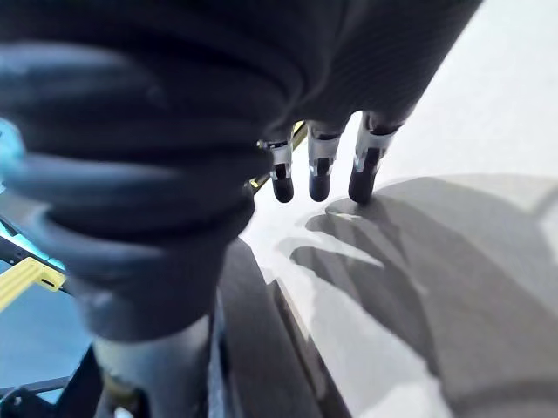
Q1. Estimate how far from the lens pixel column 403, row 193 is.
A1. 14.1 cm.

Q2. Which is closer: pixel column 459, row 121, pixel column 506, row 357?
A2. Pixel column 506, row 357.

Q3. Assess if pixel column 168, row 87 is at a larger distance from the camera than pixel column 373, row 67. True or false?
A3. False.

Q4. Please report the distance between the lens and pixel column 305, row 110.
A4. 9.0 cm.

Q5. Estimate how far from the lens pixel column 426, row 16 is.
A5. 6.1 cm.

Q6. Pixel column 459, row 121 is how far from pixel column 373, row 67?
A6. 10.5 cm.

